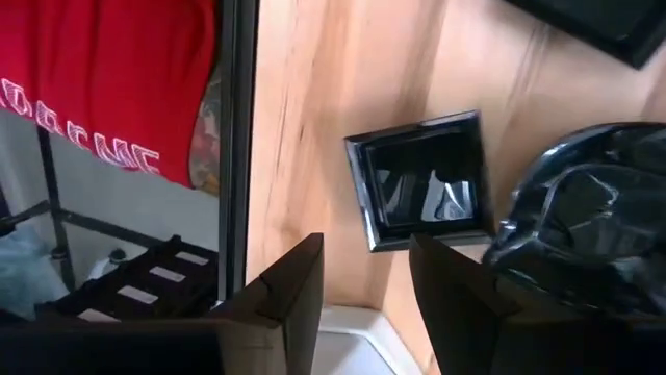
Which way the glossy black square mini plate at (417, 161) moves to reach the small square black plate at (620, 25), left or right in the image: right.
The vertical direction in the picture that takes the glossy black square mini plate at (417, 161) to the small square black plate at (620, 25) is up.
